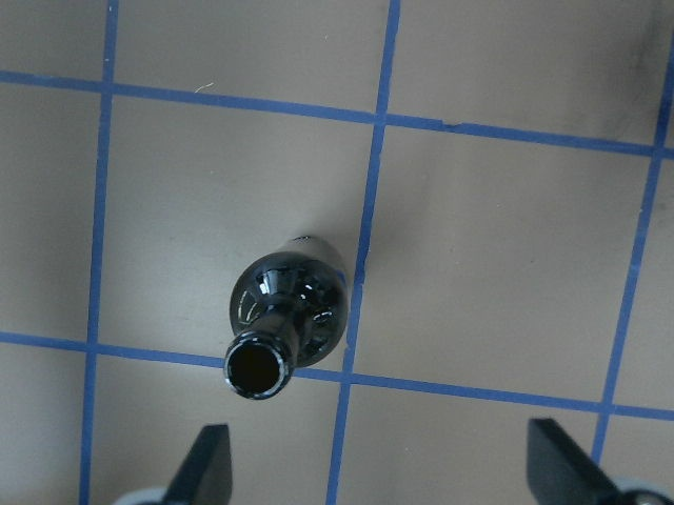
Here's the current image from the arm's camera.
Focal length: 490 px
Guess how far the spot at pixel (478,39) is from the lens. (Unit: centimetres) A rough figure will do.
41 centimetres
Using depth, how far is the spot at pixel (120,302) from the spot at pixel (278,215)? (Unit: centimetres) A rough figure will do.
17 centimetres
how far apart the spot at pixel (312,326) and the spot at pixel (282,128)
(Unit: centimetres) A rough figure will do.
22 centimetres
The spot at pixel (570,242) and the spot at pixel (312,326): which of them is farther from the lens?
The spot at pixel (570,242)
Guess how far the spot at pixel (282,128) is from the lens. (Unit: centimetres) A rough figure will do.
43 centimetres
how about the spot at pixel (120,302), is it farther than 90 centimetres from the camera
Nope
For this image, determine the depth of the spot at pixel (447,139). (Unit: centimetres) A rough figure will do.
43 centimetres
